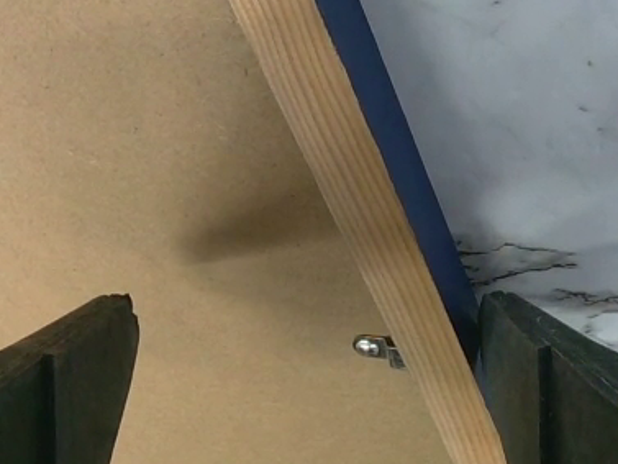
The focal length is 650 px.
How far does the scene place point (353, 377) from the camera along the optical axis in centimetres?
17.7

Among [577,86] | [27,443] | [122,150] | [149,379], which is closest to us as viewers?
[27,443]

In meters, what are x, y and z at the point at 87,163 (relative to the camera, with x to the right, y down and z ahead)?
(-0.056, -0.017, 0.165)

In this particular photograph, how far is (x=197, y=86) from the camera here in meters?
0.14

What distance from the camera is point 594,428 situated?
8.6cm

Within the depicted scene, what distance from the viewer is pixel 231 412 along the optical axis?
20.4cm

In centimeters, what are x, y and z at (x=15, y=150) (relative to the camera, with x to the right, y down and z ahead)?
(-7.7, -2.2, 17.1)

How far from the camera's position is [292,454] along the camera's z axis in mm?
206

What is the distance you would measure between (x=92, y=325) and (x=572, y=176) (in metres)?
0.10

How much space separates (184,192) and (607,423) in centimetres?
11.0

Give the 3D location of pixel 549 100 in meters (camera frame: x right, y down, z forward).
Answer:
(0.046, -0.025, 0.122)

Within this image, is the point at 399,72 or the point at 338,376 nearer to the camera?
the point at 399,72

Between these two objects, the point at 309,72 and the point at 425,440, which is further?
the point at 425,440

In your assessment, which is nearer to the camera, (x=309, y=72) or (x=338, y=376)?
(x=309, y=72)

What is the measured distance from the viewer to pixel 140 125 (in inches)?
6.00

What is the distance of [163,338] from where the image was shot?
0.19 metres

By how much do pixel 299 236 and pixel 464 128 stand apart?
4.8 cm

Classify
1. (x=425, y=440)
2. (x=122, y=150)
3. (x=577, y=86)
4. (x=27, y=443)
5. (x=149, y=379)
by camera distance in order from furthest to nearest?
(x=149, y=379)
(x=425, y=440)
(x=122, y=150)
(x=577, y=86)
(x=27, y=443)

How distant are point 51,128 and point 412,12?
9.5 cm

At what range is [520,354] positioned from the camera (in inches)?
4.66

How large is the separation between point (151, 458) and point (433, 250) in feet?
0.50

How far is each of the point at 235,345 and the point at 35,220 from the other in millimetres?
66

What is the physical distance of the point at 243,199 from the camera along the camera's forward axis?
6.09 inches
